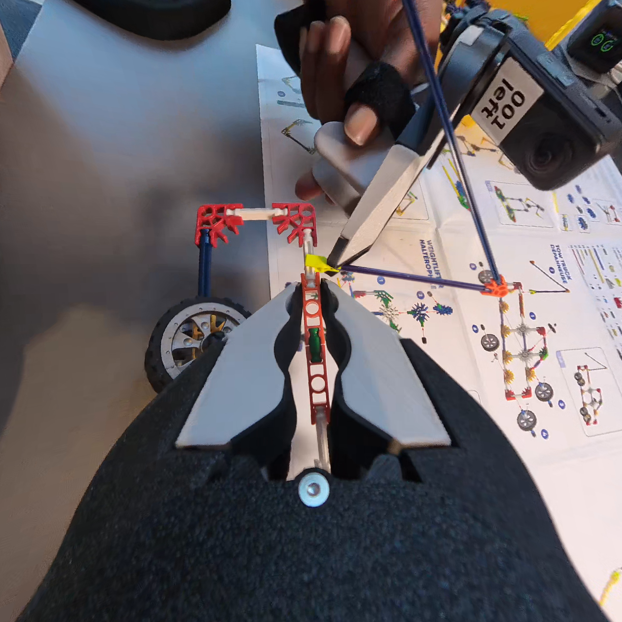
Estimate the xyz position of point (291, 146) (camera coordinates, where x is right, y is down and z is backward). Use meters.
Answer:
(-0.015, -0.135, -0.225)

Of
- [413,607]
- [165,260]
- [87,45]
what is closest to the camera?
[413,607]

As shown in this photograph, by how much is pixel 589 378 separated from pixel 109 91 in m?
0.429

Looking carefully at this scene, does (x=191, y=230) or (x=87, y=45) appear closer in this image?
(x=191, y=230)

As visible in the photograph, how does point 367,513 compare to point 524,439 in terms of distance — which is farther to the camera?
point 524,439

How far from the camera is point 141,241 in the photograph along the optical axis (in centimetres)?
17.3

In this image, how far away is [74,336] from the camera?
148mm

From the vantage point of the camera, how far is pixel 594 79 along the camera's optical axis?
1.337 ft

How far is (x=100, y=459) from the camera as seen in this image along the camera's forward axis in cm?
13.4

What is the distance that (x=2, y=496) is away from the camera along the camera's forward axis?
0.123 metres

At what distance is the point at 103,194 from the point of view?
0.579 ft

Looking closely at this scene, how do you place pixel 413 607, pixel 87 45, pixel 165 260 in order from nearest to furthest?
pixel 413 607
pixel 165 260
pixel 87 45

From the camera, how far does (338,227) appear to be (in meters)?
0.212

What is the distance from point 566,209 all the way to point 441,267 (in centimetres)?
18.9

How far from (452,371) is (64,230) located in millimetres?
262

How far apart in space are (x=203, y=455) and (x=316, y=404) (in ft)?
0.247

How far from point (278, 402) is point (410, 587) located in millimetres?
43

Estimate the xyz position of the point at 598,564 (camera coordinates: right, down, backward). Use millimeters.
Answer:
(184, 161, -171)

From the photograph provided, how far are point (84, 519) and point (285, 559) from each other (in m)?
0.039

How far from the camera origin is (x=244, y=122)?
22.2 cm

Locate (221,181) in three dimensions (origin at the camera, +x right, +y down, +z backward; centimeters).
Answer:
(-6.4, -9.3, -20.0)

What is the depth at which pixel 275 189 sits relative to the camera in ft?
0.683

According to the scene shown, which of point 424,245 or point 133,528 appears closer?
point 133,528
